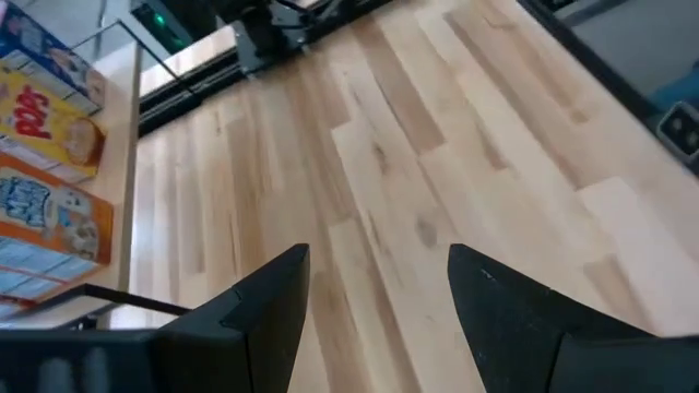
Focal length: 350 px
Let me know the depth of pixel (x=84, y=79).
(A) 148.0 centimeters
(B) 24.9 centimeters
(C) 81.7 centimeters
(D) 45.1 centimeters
D
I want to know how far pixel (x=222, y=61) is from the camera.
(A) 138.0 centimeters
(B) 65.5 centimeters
B
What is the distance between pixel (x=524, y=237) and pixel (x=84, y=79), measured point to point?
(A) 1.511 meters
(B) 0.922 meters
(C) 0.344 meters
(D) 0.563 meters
D
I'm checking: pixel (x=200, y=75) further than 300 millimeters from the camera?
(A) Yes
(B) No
A
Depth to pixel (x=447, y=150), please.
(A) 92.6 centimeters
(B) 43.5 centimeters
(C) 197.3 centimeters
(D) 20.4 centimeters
B
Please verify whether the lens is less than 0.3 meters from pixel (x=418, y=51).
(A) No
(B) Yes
A
